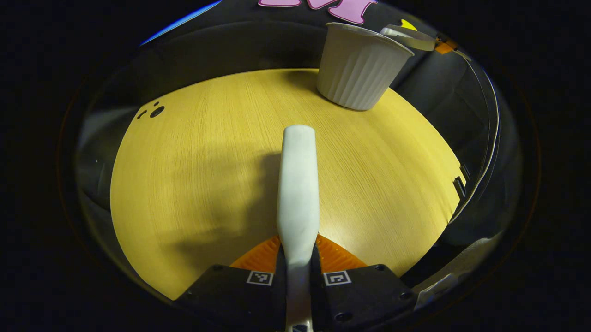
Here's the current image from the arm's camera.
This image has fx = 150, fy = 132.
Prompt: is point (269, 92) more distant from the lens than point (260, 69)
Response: No

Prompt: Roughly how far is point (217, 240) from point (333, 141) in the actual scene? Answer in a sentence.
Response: I'd say 23.0 centimetres.

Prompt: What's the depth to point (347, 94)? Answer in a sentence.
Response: It's 25.0 centimetres away.

